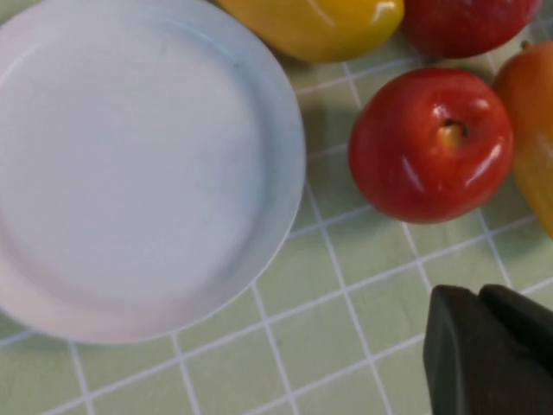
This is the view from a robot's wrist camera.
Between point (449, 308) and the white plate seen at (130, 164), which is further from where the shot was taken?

It's the white plate seen at (130, 164).

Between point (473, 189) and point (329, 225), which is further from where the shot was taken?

It's point (329, 225).

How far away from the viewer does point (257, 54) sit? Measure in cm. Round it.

Estimated at 29 cm.

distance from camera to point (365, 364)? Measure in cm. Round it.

28 cm or so.

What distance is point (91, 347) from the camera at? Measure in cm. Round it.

It's roughly 26 cm from the lens.

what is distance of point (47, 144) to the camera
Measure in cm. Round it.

The depth is 28 cm.

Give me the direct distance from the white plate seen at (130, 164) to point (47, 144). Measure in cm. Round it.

Looks like 4 cm.

